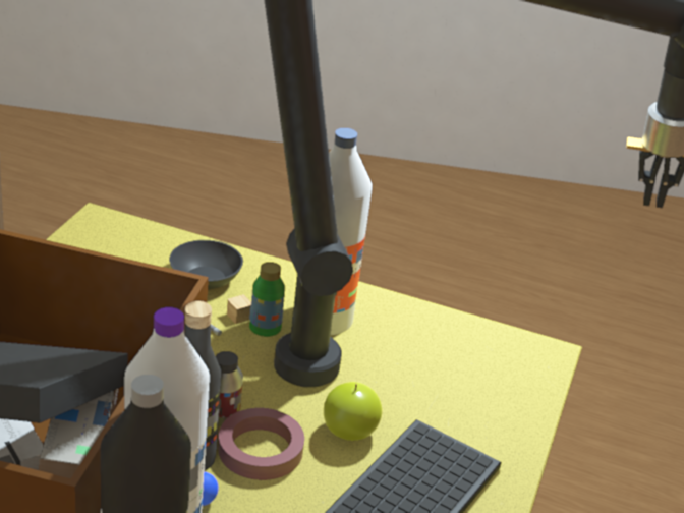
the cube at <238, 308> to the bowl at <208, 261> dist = 0.15 m
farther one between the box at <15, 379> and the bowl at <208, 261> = The bowl
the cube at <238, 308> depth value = 1.70 m
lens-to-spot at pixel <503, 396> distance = 1.64 m
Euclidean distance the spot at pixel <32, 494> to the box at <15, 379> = 0.12 m
